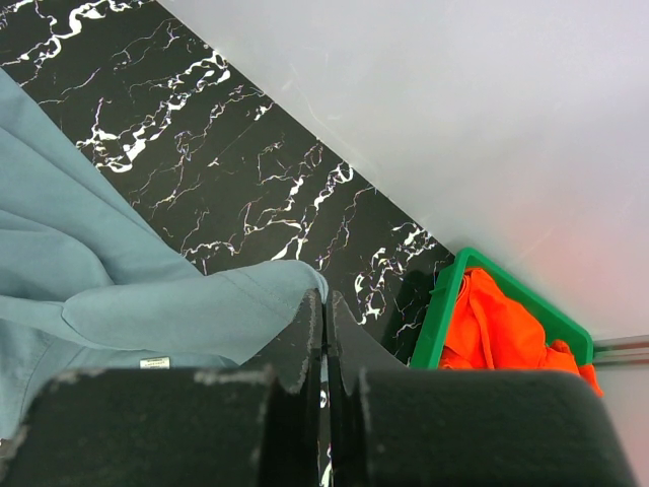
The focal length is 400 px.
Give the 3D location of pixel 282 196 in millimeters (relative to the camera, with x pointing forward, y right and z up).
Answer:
(487, -56, 63)

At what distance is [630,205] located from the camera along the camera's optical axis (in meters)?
0.39

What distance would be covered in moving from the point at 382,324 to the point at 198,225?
9.69 inches

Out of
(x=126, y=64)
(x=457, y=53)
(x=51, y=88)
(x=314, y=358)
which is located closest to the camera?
(x=314, y=358)

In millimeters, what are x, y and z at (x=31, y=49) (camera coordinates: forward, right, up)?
(415, -313, 210)

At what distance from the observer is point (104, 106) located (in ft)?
1.41

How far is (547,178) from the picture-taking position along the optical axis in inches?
16.27

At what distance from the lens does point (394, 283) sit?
516 millimetres

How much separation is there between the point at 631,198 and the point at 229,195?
0.42 metres

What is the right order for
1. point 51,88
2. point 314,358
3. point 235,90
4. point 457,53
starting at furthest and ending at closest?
point 235,90 > point 51,88 > point 457,53 > point 314,358

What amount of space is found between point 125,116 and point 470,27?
36.3cm

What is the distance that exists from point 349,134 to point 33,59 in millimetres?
353

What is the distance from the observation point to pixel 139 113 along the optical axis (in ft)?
1.45

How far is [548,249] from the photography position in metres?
0.48

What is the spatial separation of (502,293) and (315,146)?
31.1 cm

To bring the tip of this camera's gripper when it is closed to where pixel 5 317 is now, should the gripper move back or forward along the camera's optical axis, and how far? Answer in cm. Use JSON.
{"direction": "forward", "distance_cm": 16.3}

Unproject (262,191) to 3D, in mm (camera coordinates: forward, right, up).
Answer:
(477, -80, 68)

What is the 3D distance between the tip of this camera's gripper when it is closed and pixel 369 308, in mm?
347

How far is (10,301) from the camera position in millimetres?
309

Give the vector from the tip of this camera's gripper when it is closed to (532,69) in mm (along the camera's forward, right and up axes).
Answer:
(195, 181, 176)

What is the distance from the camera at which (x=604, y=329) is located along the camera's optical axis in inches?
21.02

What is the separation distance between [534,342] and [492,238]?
136 mm

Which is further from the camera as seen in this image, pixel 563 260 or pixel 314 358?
pixel 563 260

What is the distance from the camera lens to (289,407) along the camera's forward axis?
44mm

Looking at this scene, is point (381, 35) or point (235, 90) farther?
point (235, 90)

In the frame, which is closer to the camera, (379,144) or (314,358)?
(314,358)

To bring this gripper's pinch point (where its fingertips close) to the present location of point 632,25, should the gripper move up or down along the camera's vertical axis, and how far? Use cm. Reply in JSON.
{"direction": "up", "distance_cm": 18.3}
